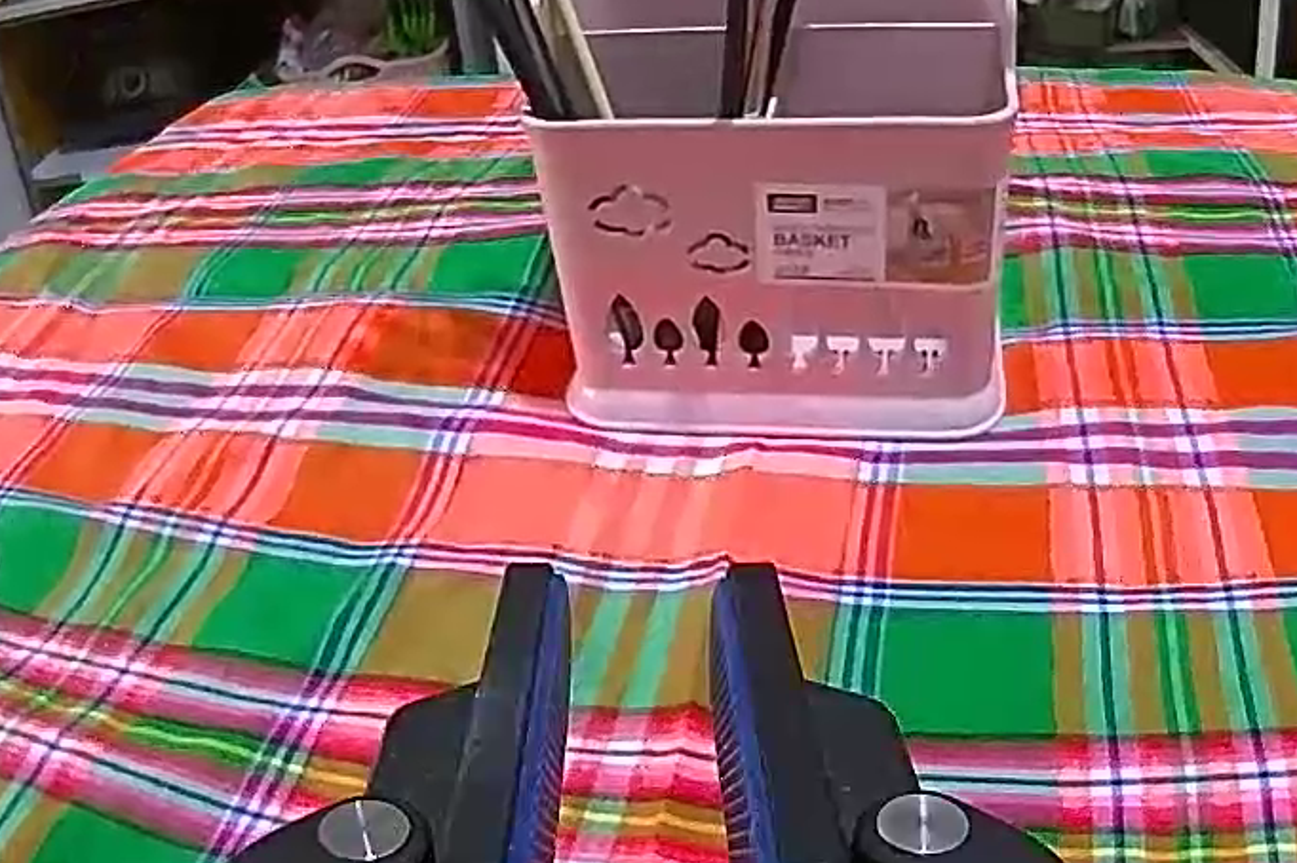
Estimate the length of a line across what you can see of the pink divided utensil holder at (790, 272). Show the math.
Physical size ≈ 14.0 cm
Edge pixels: (541, 185), (1005, 185)
Size in pixels = 1005 - 541 = 464 px
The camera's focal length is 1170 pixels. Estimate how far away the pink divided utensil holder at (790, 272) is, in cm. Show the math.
Distance from the camera = focal length · physical size / size in pixels = 1170 · 14.0 / 464 = 35.3 cm
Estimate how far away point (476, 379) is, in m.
0.425
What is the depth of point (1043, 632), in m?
0.288
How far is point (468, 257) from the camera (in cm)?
49.5
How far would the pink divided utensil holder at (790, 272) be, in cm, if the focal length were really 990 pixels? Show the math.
Distance from the camera = focal length · physical size / size in pixels = 990 · 14.0 / 464 = 29.9 cm
